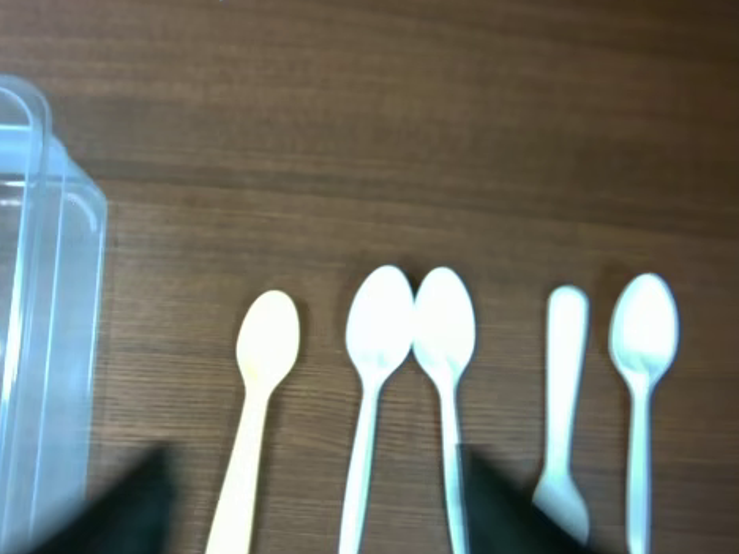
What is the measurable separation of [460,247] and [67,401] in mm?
243

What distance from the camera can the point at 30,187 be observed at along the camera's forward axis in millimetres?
190

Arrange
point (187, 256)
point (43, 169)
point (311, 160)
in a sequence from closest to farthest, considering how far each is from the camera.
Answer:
point (43, 169) < point (187, 256) < point (311, 160)

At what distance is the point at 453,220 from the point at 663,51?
7.44 inches

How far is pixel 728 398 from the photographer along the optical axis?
322mm

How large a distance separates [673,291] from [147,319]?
1.030ft

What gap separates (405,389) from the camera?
295mm

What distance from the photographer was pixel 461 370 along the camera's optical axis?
0.972 feet

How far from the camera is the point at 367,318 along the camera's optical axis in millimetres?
288

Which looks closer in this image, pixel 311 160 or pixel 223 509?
pixel 223 509

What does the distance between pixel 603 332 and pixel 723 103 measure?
17.8 centimetres

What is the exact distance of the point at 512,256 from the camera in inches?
12.54

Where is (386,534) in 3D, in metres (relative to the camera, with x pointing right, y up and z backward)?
(0.009, -0.140, -0.280)

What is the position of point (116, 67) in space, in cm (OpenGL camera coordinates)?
(-15.8, 13.2, -30.4)

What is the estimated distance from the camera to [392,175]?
317 mm

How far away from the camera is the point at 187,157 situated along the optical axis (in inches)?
11.83

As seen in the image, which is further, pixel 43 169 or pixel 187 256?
pixel 187 256

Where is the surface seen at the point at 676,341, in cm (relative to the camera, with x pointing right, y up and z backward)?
(17.5, -3.7, -31.1)

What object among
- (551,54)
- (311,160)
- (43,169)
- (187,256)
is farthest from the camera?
(551,54)

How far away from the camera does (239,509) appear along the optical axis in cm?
26.9

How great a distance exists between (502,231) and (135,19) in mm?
267

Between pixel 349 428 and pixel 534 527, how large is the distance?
23.0cm

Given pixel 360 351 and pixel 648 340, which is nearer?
pixel 360 351
